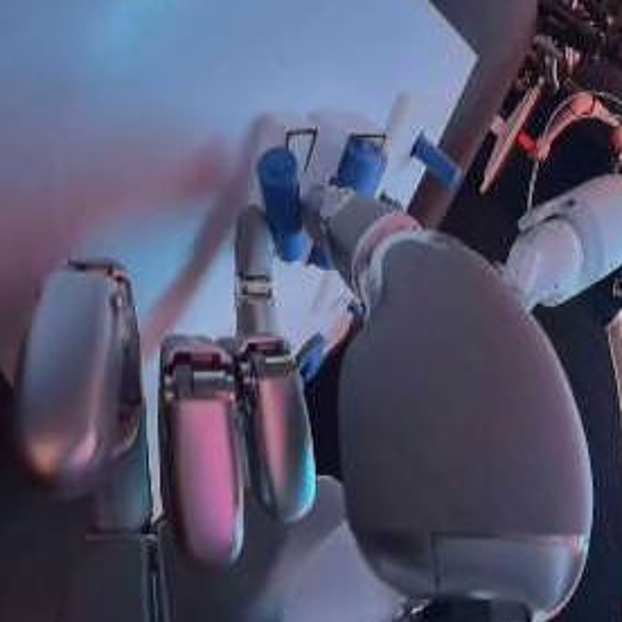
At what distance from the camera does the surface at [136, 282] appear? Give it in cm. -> Roughly 10.5 centimeters
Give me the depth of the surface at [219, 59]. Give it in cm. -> Roughly 8.1 centimeters
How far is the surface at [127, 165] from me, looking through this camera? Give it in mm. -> Roughly 78 millimeters
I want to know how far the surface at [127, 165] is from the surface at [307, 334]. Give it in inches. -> Roughly 10.4 inches
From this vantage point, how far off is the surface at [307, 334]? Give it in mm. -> Roughly 331 millimeters
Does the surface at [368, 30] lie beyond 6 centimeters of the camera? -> Yes
